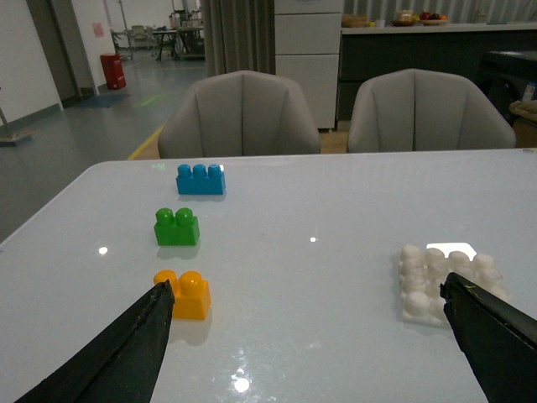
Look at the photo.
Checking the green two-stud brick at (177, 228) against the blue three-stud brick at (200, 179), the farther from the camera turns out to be the blue three-stud brick.
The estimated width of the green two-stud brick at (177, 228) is 7.0 centimetres.
